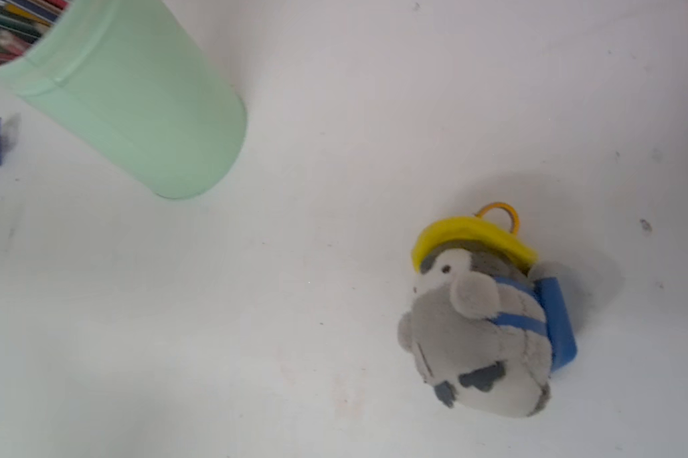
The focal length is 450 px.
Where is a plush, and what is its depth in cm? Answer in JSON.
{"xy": [486, 331], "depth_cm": 18.5}
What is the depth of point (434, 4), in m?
0.32
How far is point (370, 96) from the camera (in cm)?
31.9
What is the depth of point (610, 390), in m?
0.21
